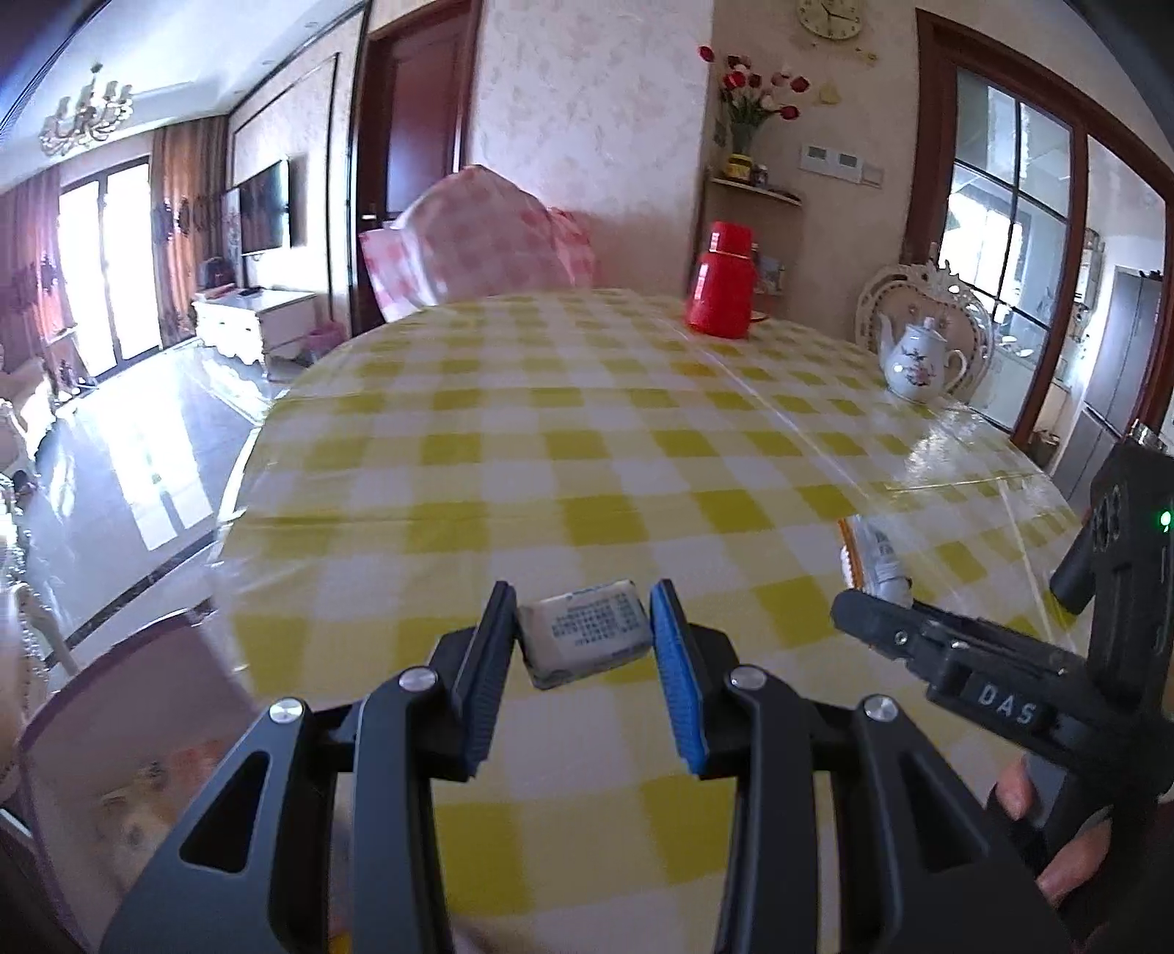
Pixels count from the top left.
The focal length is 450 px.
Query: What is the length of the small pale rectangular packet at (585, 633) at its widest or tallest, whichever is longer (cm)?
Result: Maybe 3.4 cm.
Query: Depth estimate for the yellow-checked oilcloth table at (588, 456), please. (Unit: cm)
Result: 41.6 cm or so.
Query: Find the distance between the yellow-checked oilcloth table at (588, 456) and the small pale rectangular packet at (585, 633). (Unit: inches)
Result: Approximately 12.2 in.
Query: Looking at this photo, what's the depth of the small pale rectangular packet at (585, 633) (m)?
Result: About 0.114 m from the camera.
